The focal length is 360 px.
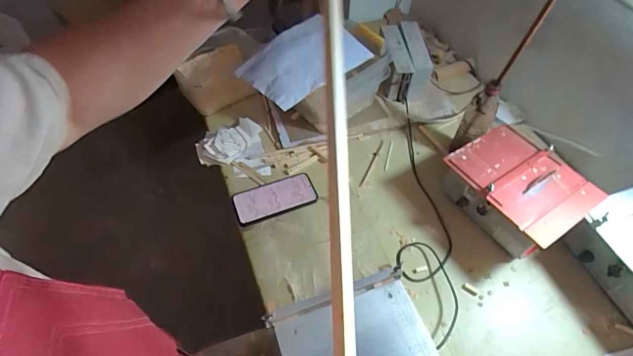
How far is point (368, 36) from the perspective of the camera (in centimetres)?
93.7

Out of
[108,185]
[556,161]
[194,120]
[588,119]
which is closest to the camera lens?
[556,161]

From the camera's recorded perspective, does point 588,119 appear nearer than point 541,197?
No

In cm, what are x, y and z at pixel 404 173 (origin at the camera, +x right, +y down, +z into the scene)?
(22.5, -1.2, 91.9)

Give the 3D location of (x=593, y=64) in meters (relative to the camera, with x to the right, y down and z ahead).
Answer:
(0.632, -0.259, 0.817)

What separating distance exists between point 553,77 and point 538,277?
0.507m

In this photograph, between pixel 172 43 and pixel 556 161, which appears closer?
pixel 172 43

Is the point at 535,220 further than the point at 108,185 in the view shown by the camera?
No

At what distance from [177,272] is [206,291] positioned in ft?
0.573

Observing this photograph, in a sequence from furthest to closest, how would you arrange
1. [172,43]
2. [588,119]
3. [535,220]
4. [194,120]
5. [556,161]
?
1. [194,120]
2. [588,119]
3. [556,161]
4. [535,220]
5. [172,43]

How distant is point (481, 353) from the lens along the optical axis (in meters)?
0.663

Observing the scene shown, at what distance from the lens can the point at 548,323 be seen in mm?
687

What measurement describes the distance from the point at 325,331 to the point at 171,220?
1.366 m

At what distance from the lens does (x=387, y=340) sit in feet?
1.946

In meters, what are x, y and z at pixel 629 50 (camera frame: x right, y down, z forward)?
(0.634, -0.258, 0.725)

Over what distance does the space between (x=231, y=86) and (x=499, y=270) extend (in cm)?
78.5

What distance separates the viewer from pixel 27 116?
0.291 meters

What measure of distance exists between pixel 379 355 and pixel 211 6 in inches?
21.65

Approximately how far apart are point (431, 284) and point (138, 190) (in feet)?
4.843

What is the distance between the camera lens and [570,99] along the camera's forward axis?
2.970 feet

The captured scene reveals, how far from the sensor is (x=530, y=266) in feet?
2.494

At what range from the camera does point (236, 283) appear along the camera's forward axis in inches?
68.82

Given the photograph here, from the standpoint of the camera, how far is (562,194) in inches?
27.27
